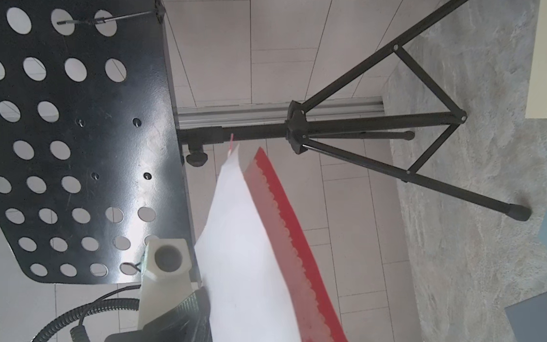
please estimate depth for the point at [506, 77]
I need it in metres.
0.436 m

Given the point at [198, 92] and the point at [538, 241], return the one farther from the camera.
The point at [198, 92]

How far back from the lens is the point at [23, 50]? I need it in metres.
0.398 m

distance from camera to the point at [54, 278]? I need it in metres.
0.508 m

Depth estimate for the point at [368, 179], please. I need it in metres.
0.838 m

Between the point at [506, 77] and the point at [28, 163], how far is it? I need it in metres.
0.634 m

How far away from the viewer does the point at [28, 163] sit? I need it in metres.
0.444 m

